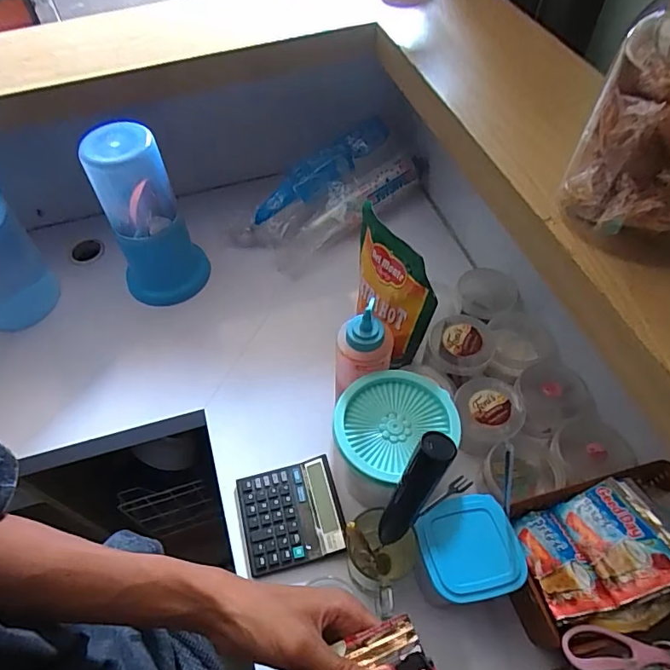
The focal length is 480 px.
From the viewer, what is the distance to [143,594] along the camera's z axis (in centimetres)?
32.5

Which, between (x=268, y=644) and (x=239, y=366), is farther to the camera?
(x=239, y=366)

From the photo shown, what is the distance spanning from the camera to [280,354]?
872 millimetres

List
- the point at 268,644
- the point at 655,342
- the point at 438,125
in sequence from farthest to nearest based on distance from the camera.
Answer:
the point at 438,125, the point at 655,342, the point at 268,644

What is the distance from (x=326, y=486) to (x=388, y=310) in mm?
246

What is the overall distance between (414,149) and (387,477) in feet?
2.251

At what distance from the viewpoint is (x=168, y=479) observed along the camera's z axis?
101.2 cm

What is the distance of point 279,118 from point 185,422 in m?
0.559

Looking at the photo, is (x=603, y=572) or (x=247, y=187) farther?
(x=247, y=187)

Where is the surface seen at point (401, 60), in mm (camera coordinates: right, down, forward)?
(85, -369, 694)

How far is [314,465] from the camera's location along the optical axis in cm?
63.8

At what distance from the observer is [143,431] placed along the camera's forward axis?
2.290ft

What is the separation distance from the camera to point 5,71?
0.686 meters

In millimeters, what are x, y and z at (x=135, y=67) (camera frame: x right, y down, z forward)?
(-286, -374, 687)

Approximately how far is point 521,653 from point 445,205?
77.9 cm

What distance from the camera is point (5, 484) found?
0.364 metres

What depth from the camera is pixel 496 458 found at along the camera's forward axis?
609 mm

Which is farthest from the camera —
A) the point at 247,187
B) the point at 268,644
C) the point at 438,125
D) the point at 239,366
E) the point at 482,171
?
the point at 247,187

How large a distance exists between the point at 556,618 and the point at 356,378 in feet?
1.003

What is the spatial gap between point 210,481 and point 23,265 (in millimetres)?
566

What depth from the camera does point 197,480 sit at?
102.8cm

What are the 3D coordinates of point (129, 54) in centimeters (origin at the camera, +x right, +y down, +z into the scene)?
(-29.3, -39.1, 68.7)

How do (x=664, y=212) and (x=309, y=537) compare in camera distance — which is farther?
(x=309, y=537)
